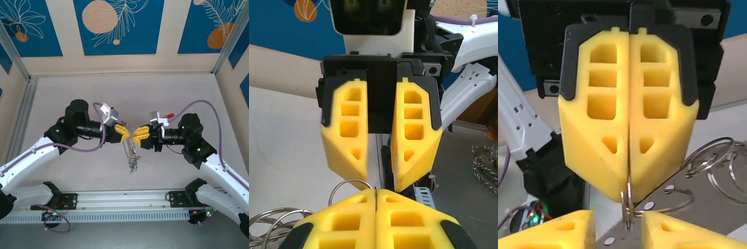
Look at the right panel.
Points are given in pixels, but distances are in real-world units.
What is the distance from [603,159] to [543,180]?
15.15 inches

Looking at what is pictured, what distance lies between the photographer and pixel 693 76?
0.114 m

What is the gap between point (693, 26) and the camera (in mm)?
153

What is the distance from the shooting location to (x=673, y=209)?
11.4 cm

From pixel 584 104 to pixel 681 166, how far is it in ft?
0.141

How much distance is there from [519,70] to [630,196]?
28.03 inches

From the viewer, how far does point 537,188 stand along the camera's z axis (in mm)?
466

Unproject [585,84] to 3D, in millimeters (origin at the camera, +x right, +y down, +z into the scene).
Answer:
(-14, -14, 110)

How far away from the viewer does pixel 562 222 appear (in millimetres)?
82

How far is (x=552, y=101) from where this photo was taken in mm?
784

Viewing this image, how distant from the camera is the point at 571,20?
140mm

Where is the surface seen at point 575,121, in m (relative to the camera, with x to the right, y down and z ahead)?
(-0.016, -0.001, 0.103)

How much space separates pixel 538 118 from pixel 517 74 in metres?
0.329

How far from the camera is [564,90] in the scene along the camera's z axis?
0.355 ft

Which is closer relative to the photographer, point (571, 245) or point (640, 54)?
point (571, 245)

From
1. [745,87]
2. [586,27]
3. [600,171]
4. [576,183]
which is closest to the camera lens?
[600,171]

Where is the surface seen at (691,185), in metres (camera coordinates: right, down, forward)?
(0.026, 0.023, 0.117)

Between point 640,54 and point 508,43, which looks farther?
point 508,43

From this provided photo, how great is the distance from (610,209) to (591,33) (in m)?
0.446

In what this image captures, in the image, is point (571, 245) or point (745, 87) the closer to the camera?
point (571, 245)

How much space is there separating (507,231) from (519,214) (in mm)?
41

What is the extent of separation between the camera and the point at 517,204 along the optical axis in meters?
0.592

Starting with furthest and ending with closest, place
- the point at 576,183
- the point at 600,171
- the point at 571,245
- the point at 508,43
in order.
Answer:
the point at 508,43 > the point at 576,183 > the point at 600,171 > the point at 571,245
